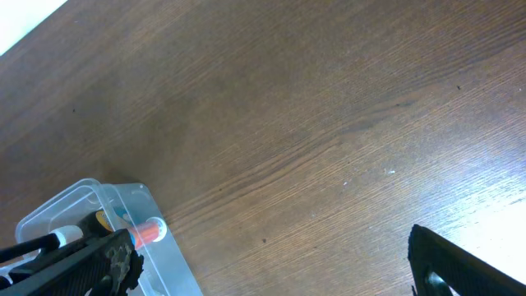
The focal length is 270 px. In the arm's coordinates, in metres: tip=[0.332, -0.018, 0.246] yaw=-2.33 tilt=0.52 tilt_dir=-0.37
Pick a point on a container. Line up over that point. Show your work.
Container: pixel (167, 279)
Going straight down, the gripper lands at: (302, 183)
Offset right in the picture ≈ -0.162 m
Offset up in the picture ≈ -0.117 m
Picture right, in the arm's axes = (cos(yaw), sin(yaw)) = (cos(-2.33), sin(-2.33)) = (-0.688, -0.725)
Picture up, in the arm's axes = (-sin(yaw), cos(yaw)) = (0.725, -0.688)
Move = offset right * picture right + offset up * picture up = -0.162 * (-0.688, -0.725) + (-0.117) * (0.725, -0.688) = (0.027, 0.198) m
Target = tip + move = (0.332, -0.018) + (0.027, 0.198) = (0.359, 0.180) m
Length of the move = sqrt(0.027^2 + 0.198^2) = 0.200 m
Lined up before the move (within 0.02 m)? 0.200 >= 0.02, so no
